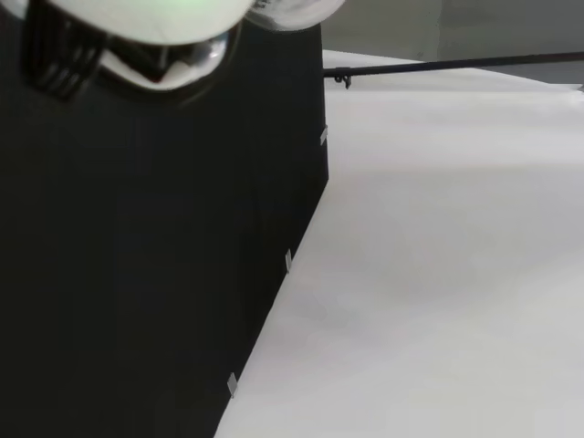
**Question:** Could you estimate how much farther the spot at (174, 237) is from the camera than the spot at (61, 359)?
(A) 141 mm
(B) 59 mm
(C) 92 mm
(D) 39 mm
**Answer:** A

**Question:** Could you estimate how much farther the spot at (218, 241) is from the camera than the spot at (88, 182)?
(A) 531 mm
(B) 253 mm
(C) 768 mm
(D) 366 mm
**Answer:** B

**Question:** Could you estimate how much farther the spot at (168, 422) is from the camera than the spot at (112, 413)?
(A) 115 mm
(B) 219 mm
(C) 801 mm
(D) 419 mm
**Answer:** A

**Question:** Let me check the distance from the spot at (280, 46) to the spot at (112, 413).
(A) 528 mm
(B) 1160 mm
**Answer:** A

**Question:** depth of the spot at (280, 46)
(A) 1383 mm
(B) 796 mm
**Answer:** B

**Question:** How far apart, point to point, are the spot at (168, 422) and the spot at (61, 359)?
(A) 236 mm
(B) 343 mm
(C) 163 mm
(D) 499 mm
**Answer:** A

